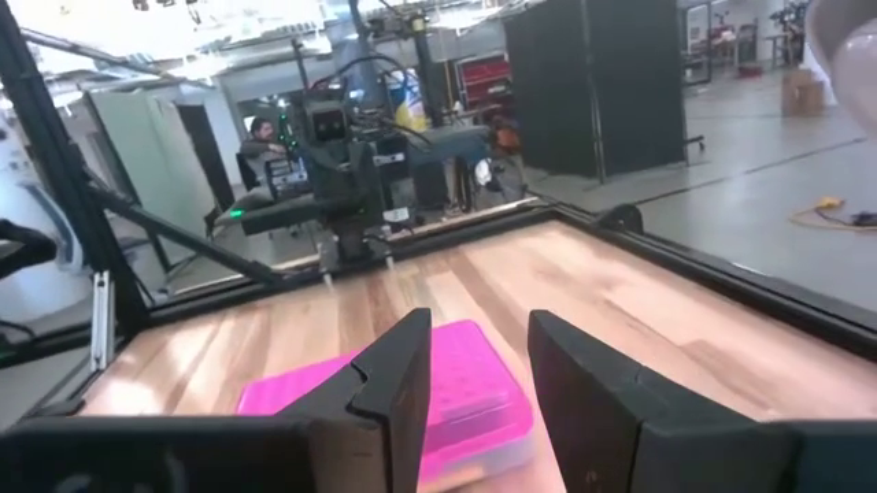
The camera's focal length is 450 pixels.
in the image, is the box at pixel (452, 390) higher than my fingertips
no
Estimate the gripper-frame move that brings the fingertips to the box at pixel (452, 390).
left: 0.1 cm, down: 14.4 cm, forward: 15.8 cm
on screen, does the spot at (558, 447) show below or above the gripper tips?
below
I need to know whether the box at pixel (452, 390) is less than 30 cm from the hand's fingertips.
yes
